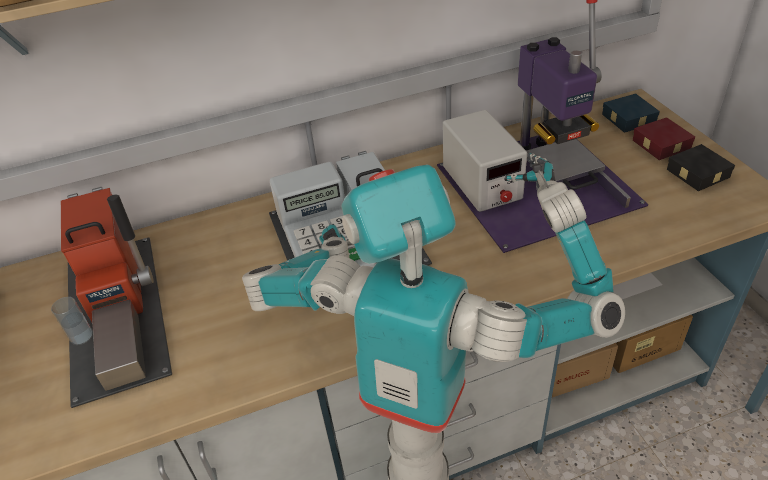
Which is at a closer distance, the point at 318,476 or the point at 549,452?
the point at 318,476

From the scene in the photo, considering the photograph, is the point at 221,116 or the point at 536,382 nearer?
the point at 221,116

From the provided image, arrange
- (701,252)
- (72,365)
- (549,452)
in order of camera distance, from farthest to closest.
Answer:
(549,452) → (701,252) → (72,365)

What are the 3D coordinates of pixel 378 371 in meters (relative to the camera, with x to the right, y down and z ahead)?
(-0.010, 0.230, 1.152)

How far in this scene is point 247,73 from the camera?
5.595 feet

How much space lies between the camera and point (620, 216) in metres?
1.76

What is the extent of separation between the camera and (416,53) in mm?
1847

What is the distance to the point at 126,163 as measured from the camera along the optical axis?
5.553ft

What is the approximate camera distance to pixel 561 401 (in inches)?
86.88

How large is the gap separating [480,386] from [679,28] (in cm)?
133.7

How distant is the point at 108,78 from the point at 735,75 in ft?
6.78

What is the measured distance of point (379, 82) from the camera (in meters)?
1.82

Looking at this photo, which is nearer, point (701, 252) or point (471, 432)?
point (701, 252)

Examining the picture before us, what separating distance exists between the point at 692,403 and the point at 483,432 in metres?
0.86

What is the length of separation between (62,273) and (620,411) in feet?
6.03

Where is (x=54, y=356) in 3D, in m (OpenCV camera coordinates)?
(-0.772, 0.273, 1.544)

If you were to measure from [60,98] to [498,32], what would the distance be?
117.9 cm

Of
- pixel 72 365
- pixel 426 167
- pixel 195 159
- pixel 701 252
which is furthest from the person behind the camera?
pixel 195 159

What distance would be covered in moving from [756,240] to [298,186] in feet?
4.31

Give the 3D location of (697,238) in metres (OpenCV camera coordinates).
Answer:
(0.800, -0.004, 1.682)

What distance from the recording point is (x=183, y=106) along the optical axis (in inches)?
66.91

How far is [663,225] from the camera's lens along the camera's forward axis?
172.6 centimetres

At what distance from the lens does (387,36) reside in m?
1.78
